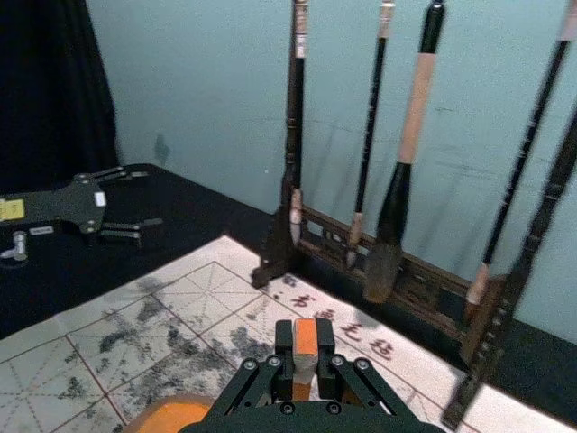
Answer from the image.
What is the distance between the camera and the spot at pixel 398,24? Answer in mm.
The photo places the spot at pixel 398,24 at a depth of 388mm.

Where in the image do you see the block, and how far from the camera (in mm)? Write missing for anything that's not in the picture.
306,336, 144mm

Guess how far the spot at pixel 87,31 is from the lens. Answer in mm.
The range from the camera to the spot at pixel 87,31 is 792mm.

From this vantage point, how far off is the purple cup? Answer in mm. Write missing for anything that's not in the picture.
missing

